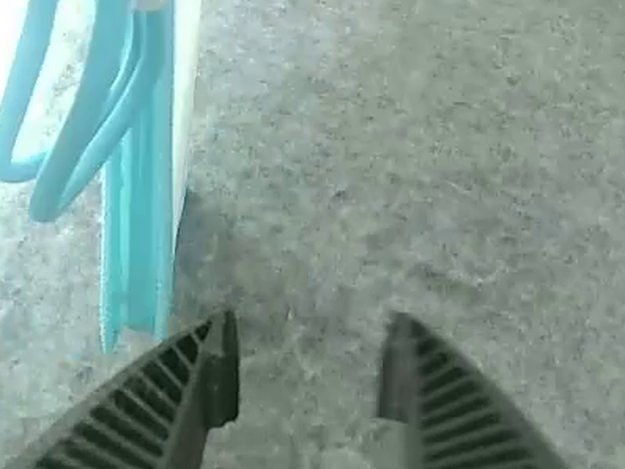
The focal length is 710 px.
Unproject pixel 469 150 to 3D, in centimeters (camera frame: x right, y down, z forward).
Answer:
(7.7, -4.1, 34.8)

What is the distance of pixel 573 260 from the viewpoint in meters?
0.316

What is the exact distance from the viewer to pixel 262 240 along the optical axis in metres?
0.319

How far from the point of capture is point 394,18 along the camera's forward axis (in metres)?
0.398

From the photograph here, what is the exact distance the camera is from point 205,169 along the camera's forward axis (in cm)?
33.9

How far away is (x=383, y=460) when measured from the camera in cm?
26.8

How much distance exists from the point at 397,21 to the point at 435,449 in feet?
1.095

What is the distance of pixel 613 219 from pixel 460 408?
0.251 metres

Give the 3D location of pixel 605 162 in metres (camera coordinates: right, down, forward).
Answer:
(0.141, -0.035, 0.345)

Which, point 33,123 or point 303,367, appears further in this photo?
point 33,123

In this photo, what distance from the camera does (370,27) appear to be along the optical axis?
15.50 inches

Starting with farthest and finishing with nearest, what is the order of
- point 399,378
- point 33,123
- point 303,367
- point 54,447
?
point 33,123 > point 303,367 > point 399,378 > point 54,447

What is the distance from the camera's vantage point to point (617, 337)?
297 millimetres

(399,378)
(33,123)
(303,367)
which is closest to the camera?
(399,378)

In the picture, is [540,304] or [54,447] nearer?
[54,447]

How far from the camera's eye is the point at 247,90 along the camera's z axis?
368mm

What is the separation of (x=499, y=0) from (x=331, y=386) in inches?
9.87

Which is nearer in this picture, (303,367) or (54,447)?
(54,447)

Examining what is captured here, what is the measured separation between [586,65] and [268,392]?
24.5cm

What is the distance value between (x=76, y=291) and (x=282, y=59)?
0.166 m

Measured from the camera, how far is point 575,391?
0.932ft

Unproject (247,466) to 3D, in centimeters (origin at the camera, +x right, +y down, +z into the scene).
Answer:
(-2.4, 8.6, 26.5)

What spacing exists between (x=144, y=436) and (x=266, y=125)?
10.63 inches
